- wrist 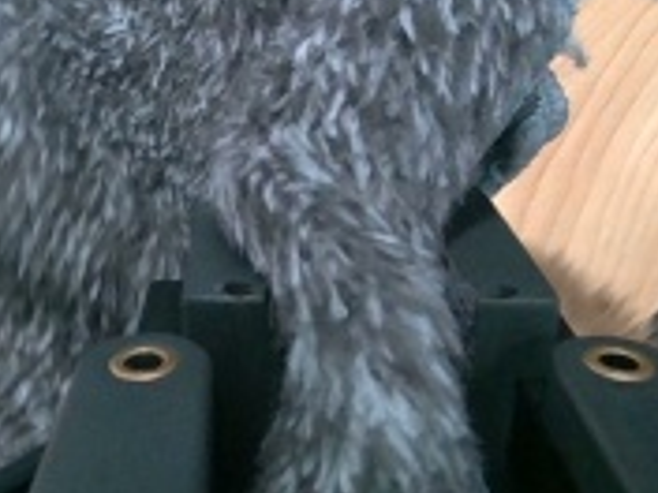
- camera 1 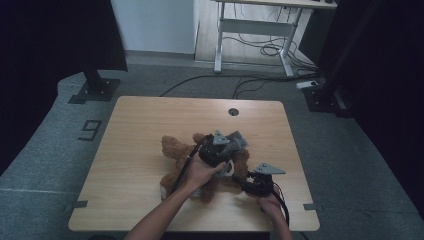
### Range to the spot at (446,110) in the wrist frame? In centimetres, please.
9.5 cm

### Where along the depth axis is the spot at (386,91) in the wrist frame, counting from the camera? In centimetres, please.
9.4 cm

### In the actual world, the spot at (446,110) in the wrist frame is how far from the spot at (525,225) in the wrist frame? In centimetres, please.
19.6 cm

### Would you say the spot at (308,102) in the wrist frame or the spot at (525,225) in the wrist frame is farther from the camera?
The spot at (525,225) in the wrist frame

